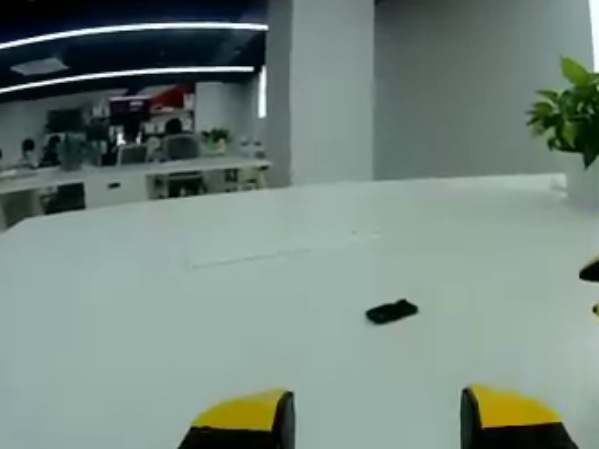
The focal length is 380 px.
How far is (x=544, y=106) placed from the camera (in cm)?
80.8

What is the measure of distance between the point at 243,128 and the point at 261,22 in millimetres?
1491

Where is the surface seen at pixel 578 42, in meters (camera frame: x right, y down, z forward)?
(1.757, -1.206, 1.769)

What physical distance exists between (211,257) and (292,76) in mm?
2429

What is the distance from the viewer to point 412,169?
3488mm

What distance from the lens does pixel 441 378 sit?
204 mm

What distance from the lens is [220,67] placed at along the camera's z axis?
492.8 cm

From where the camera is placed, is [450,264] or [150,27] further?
[150,27]

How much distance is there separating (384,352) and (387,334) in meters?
0.025

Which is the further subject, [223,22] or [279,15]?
[223,22]

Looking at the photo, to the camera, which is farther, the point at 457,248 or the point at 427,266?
the point at 457,248

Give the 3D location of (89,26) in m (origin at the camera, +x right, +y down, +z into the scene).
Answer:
(-2.780, -2.415, 3.804)

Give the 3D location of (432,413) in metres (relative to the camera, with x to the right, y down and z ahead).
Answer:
(0.067, 0.102, 0.175)

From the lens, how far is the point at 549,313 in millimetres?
261

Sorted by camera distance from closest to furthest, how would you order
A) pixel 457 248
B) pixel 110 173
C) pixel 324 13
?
1. pixel 457 248
2. pixel 110 173
3. pixel 324 13

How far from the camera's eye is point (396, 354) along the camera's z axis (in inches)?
9.28

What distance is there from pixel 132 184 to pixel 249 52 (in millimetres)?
3447

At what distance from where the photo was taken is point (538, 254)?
1.316 ft

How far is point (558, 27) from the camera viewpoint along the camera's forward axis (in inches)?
73.87

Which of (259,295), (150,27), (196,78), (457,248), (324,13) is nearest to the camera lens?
(259,295)

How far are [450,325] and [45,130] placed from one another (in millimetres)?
5095

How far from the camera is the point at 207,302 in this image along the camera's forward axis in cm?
32.7

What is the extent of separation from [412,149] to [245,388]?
3.524 meters
